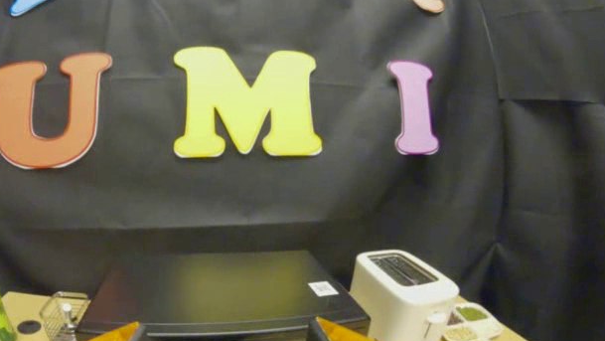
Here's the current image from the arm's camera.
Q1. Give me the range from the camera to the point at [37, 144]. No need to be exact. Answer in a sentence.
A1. It's about 55cm away.

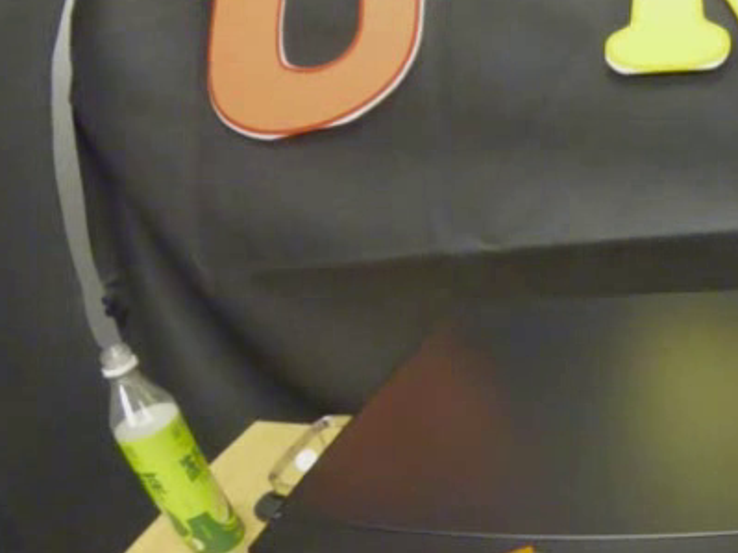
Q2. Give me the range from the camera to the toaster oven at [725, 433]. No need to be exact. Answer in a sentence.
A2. It's about 17cm away.

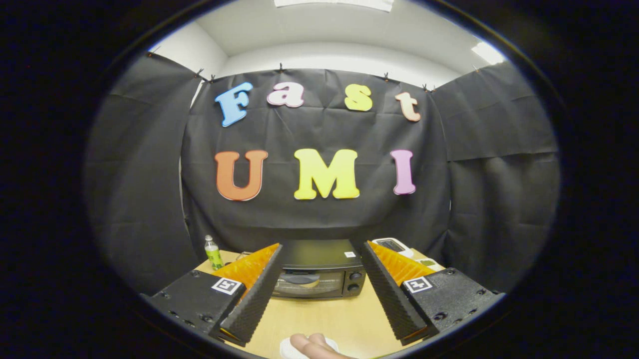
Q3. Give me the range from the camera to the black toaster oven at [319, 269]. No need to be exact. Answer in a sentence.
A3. It's about 39cm away.

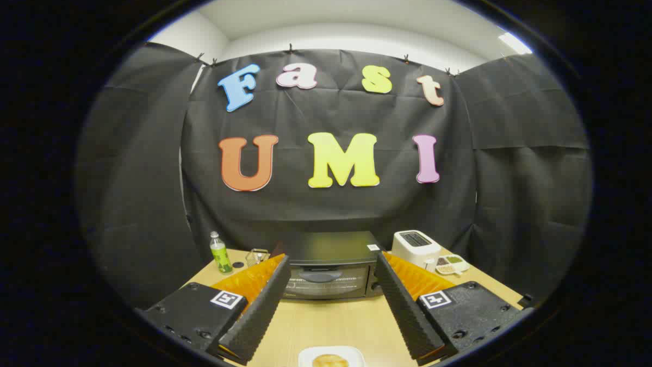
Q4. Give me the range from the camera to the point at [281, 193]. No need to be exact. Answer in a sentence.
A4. It's about 82cm away.

